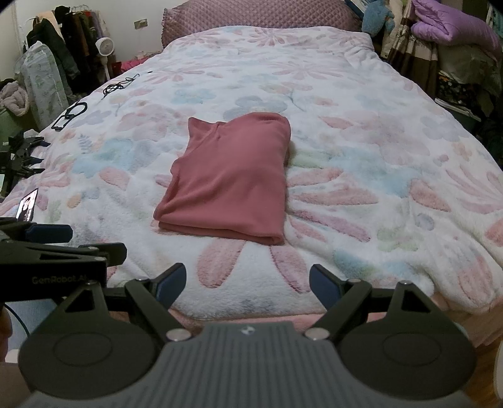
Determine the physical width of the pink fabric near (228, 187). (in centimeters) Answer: About 17.4 centimeters
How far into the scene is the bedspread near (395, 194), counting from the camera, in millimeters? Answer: About 333 millimeters
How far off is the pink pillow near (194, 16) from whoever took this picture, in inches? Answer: About 59.6 inches
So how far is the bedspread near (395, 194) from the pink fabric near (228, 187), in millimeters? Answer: About 270 millimeters
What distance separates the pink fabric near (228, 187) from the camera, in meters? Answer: About 0.324 meters
